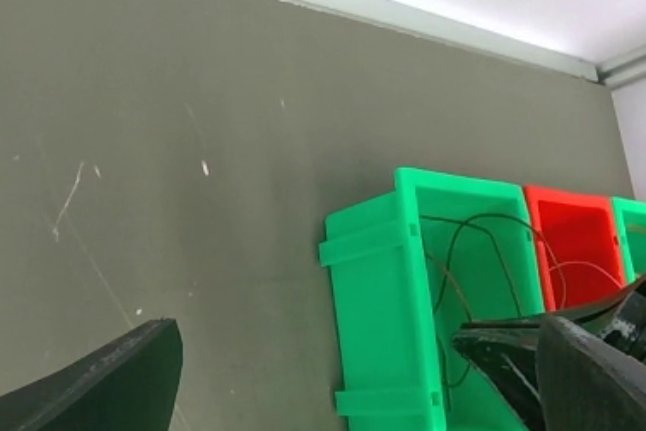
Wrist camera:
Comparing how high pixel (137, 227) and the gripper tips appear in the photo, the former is higher.
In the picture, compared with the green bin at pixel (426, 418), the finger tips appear higher.
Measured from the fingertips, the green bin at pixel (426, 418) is 207 mm away.
